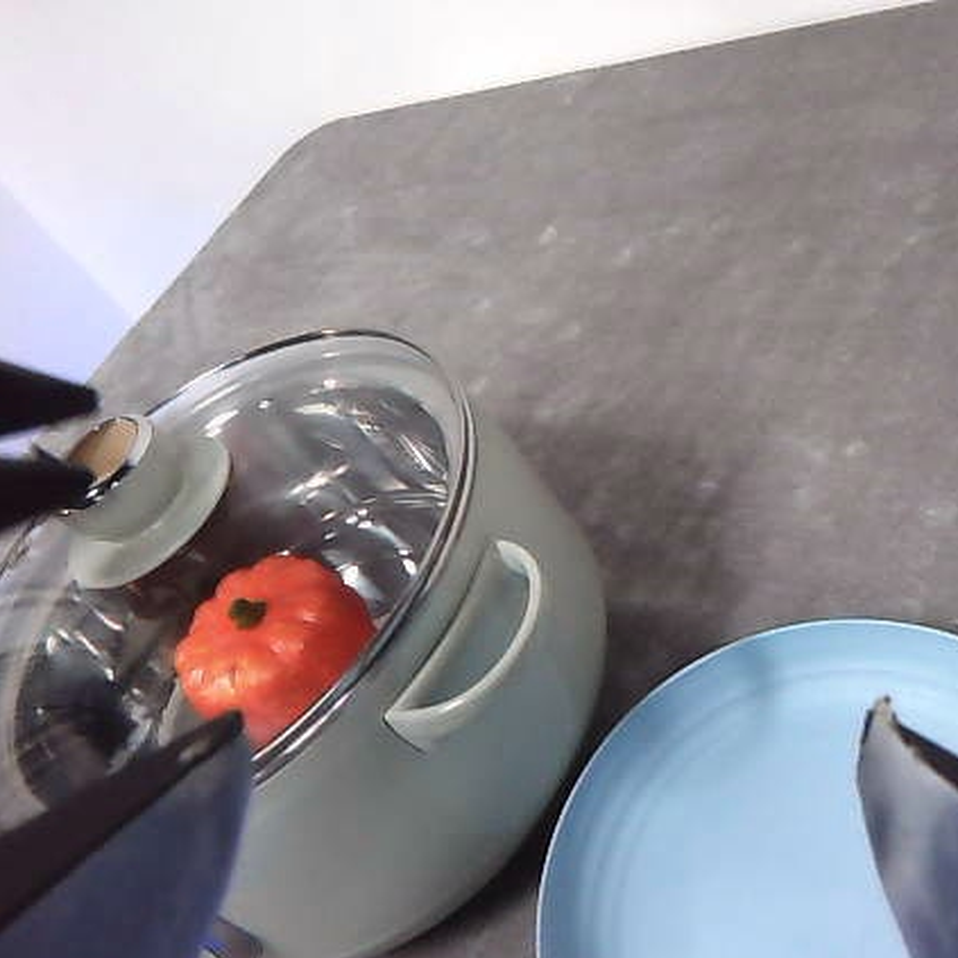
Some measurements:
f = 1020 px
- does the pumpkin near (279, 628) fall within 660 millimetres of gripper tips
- Yep.
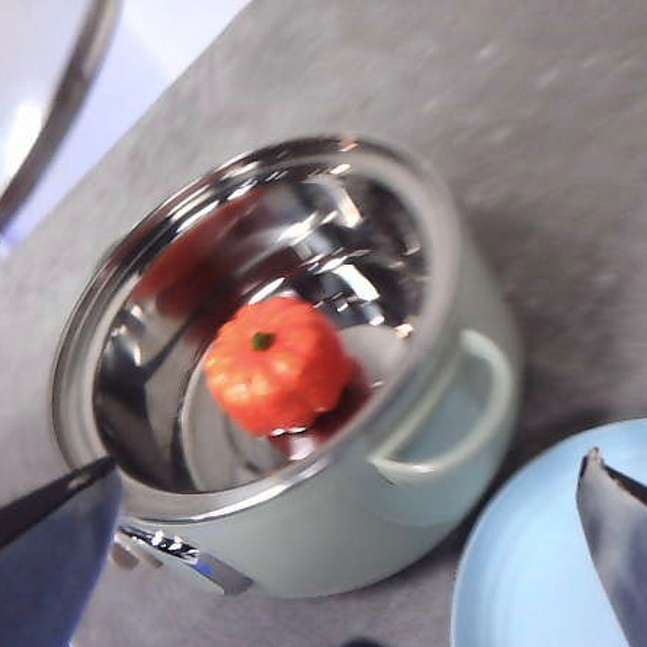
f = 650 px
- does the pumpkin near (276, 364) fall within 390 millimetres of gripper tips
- Yep.
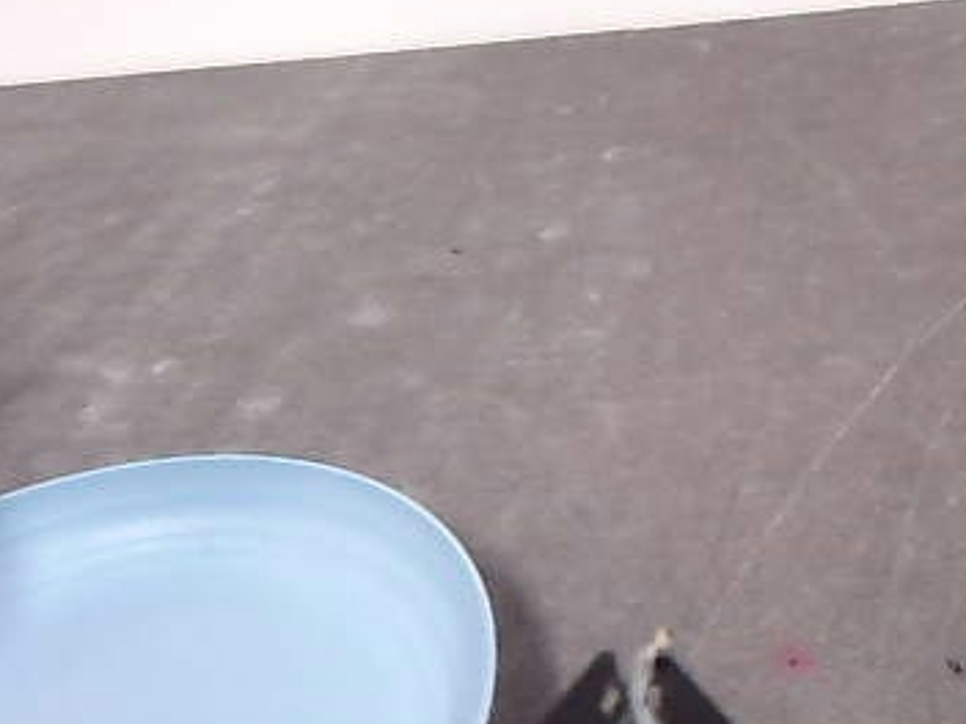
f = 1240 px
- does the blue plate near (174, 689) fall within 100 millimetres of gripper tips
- Nope.
